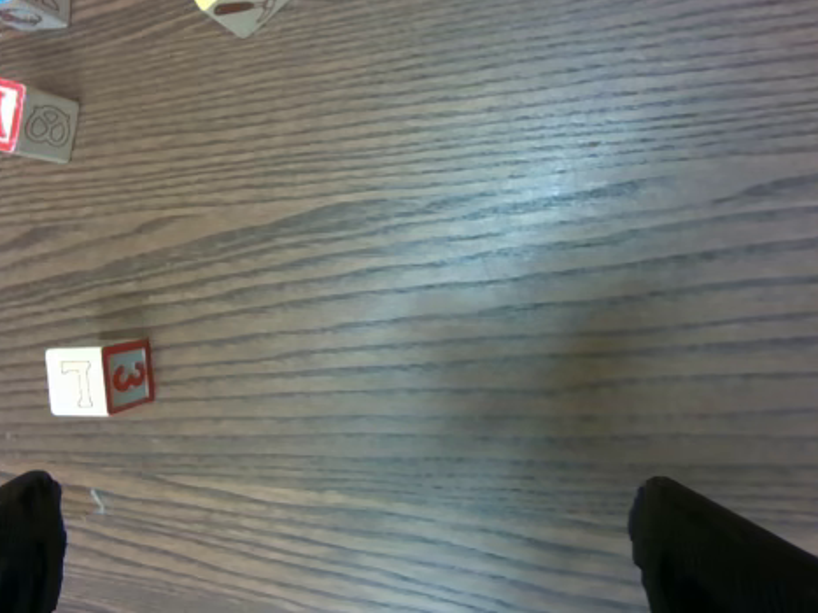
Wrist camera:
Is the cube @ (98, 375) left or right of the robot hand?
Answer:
Left
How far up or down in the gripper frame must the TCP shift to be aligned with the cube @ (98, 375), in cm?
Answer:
Down by 5.5cm
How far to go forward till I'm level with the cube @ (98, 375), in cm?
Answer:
~12.5cm
